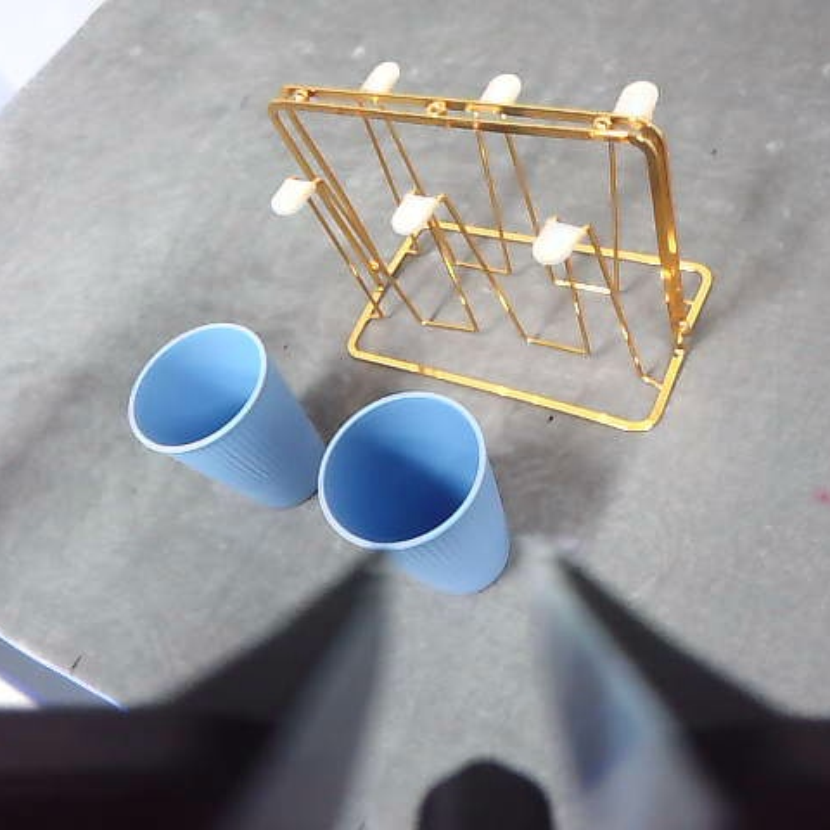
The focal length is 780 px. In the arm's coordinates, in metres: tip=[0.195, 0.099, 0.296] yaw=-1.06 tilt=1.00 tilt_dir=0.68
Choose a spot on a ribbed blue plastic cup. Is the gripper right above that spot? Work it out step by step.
Ribbed blue plastic cup: at (410, 491)
Spot straight below the gripper: (622, 813)
Gap right in the picture ~ -0.096 m
Gap up in the picture ~ 0.154 m
Picture right, in the arm's axes = (cos(yaw), sin(yaw)) = (cos(-1.06), sin(-1.06)) = (0.489, -0.872)
Picture up, in the arm's axes = (-sin(yaw), cos(yaw)) = (0.872, 0.489)
Move = gap right * picture right + gap up * picture up = -0.096 * (0.489, -0.872) + 0.154 * (0.872, 0.489) = (0.087, 0.159) m
Goal = tip + move = (0.195, 0.099) + (0.087, 0.159) = (0.282, 0.258) m
Distance to move = sqrt(0.087**2 + 0.159**2) = 0.181 m
Lined up (within 0.02 m)? 0.181 >= 0.02, so no
